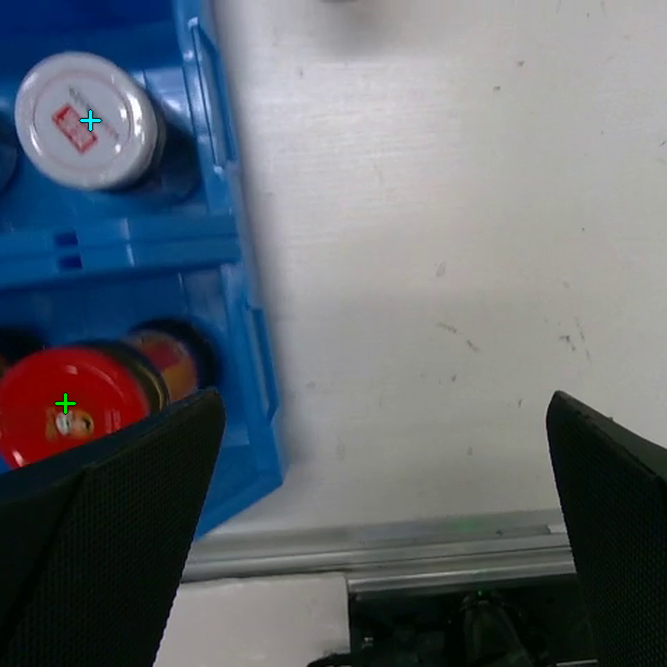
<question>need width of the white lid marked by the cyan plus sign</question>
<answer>0.061 m</answer>
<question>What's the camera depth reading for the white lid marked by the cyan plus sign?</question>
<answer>0.253 m</answer>
